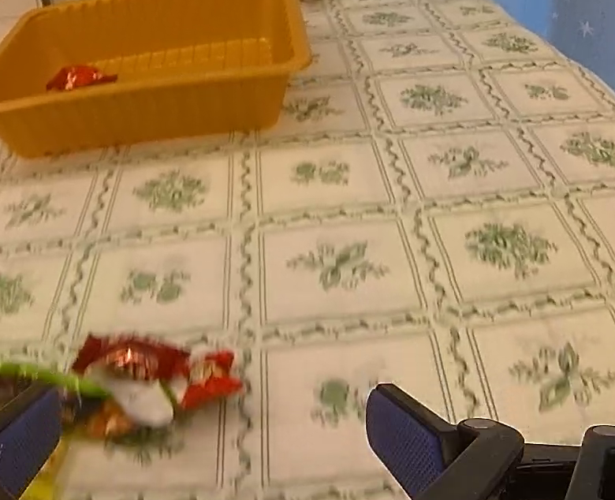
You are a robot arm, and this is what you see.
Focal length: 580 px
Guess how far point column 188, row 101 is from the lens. 0.400 metres
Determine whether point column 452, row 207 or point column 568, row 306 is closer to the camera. point column 568, row 306
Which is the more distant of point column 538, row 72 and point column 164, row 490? point column 538, row 72
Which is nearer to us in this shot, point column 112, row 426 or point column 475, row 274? point column 112, row 426
